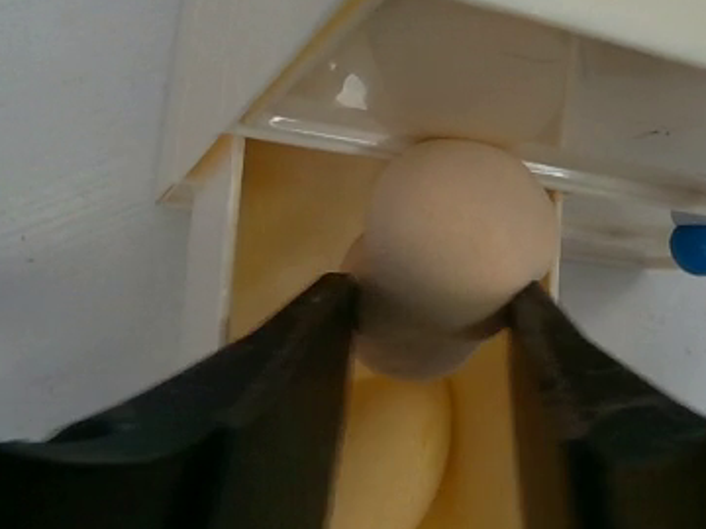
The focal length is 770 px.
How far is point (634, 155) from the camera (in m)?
0.142
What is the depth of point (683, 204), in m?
0.178
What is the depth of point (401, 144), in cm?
14.6
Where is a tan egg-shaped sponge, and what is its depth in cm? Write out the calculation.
Position in the image: (459, 232)
Opposite edges: (379, 294), (526, 168)
Size in the image = √((526 − 379)² + (294 − 168)²) = 194 px
Real size ≈ 3.6 cm
Depth = focal length × real size ÷ size in the image = 770 × 3.6 ÷ 194 = 14.3 cm
